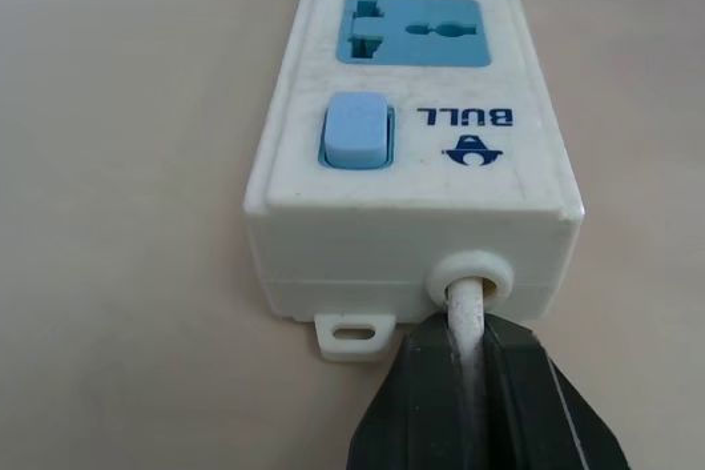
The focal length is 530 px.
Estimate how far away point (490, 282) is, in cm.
10.1
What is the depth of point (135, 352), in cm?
10.8
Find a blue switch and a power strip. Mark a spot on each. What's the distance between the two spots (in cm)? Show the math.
Blue switch: pixel (357, 129), depth ≈ 9.5 cm
Power strip: pixel (411, 169), depth ≈ 9.4 cm
Difference across the image ≈ 1.2 cm
Depth difference = 9.5 - 9.4 = 0.1 cm
Total distance = sqrt(difference across the image^2 + depth difference^2) = sqrt(1.2^2 + 0.1^2) = 1.2 cm
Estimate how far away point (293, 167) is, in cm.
9.4
